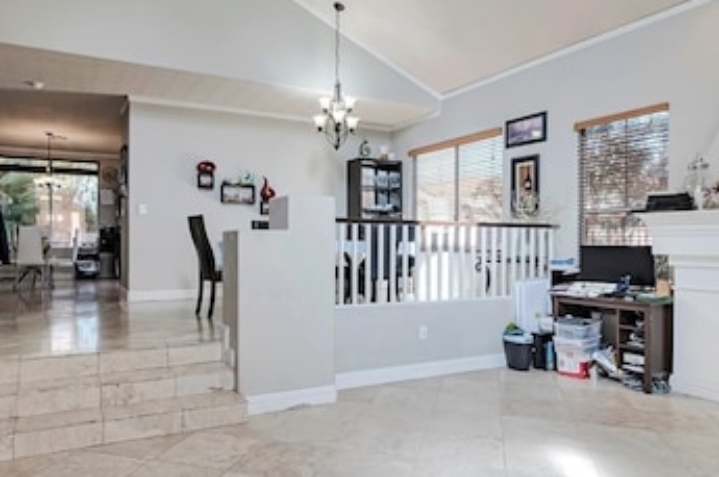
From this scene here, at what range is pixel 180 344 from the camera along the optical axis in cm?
388

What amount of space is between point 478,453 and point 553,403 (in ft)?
4.18

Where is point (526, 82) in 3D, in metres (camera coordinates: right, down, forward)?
(1.83, -1.74, 6.32)

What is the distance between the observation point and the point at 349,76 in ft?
21.3

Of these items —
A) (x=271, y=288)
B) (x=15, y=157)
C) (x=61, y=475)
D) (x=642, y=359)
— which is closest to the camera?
(x=61, y=475)

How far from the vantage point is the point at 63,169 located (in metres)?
10.9

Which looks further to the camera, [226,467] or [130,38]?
[130,38]

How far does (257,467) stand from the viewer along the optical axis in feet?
9.24

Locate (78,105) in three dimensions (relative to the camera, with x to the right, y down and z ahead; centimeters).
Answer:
(-368, -173, 687)

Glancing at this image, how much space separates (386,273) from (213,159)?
11.0 ft

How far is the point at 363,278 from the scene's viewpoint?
4754 millimetres

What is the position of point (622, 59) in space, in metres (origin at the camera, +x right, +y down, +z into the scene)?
(2.44, -1.68, 5.40)

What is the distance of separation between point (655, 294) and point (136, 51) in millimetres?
5037

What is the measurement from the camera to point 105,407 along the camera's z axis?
10.8ft

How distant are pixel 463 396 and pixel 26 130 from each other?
7.99 meters

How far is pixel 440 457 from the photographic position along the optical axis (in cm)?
305

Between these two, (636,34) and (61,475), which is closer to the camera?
(61,475)

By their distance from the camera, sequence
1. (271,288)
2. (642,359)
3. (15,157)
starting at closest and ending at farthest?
(271,288)
(642,359)
(15,157)

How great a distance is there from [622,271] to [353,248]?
96.7 inches

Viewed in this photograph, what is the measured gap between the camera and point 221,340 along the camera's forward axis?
4.06 meters

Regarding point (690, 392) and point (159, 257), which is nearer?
point (690, 392)

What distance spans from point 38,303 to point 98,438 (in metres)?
4.08

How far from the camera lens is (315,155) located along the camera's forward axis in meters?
7.89
